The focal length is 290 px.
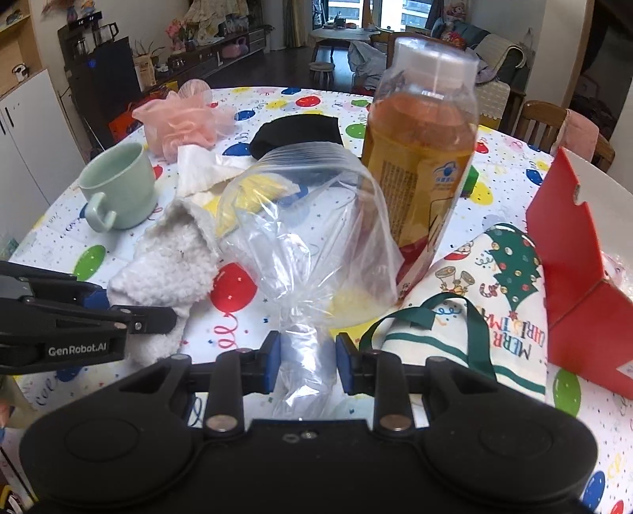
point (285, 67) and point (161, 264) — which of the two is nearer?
point (161, 264)

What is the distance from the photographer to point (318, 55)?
2826 mm

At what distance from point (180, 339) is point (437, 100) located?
222 millimetres

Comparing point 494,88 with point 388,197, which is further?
point 494,88

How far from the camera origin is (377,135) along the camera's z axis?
0.461ft

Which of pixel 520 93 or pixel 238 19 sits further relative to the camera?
pixel 238 19

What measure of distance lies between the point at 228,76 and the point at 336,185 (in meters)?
3.57

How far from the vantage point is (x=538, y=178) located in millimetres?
354

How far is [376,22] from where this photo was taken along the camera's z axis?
3.14m

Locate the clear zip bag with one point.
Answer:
[301,237]

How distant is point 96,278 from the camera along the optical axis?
253mm

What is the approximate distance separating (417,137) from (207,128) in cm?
32.4

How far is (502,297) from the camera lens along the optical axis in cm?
18.5

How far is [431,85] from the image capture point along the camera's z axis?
0.11m

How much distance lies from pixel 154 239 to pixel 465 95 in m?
0.22

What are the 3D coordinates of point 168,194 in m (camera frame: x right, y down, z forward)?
(-0.172, -0.092, 0.325)

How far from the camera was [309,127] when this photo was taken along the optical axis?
13.73 inches

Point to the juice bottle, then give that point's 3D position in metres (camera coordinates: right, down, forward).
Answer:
(423, 150), at (0.056, -0.058, 0.129)

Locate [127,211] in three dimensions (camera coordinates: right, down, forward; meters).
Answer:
(-0.192, -0.061, 0.267)
